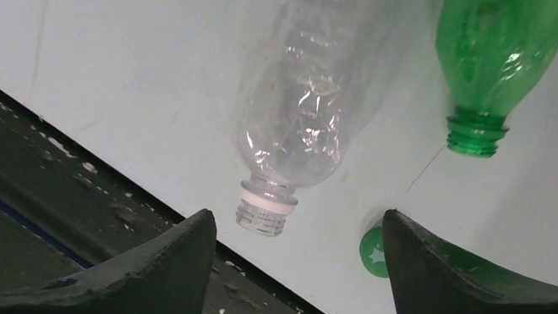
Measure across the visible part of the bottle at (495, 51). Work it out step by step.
True span ≈ 5.5 cm
Endpoints: (438, 29), (544, 70)
Span in pixels = sqrt((544 - 438)^2 + (70 - 29)^2) = 114 px
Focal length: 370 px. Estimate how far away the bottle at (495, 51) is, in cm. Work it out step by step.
Distance from the camera = focal length * true span / span in pixels = 370 * 5.5 / 114 = 17.9 cm
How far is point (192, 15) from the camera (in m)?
0.222
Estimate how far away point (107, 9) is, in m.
0.225
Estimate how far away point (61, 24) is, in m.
0.229
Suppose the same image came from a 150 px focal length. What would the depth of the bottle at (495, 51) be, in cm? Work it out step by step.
Distance from the camera = focal length * true span / span in pixels = 150 * 5.5 / 114 = 7.2 cm
